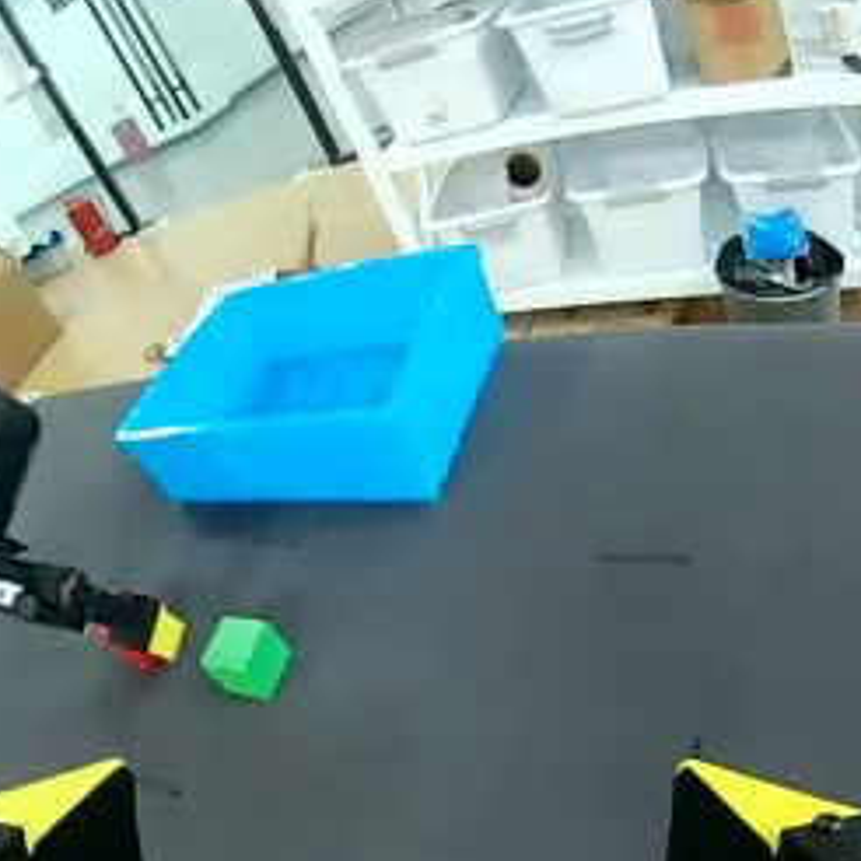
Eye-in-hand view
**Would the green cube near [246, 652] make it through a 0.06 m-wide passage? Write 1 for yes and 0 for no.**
1

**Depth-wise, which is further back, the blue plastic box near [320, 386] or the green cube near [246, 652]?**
The blue plastic box

